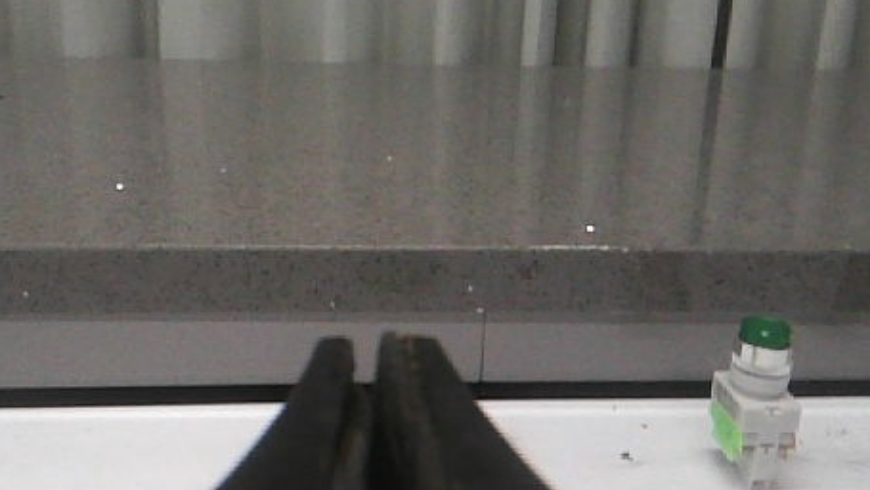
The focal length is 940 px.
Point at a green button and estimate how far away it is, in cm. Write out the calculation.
Pixel: (758, 427)
Edge pixels: (755, 316), (755, 489)
Size in pixels = 489 - 316 = 173 px
Real size ~ 8.5 cm
Distance = focal length * real size / size in pixels = 940 * 8.5 / 173 = 46.2 cm
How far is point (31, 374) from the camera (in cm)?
53.3
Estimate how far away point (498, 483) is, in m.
0.083
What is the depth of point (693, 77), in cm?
108.9
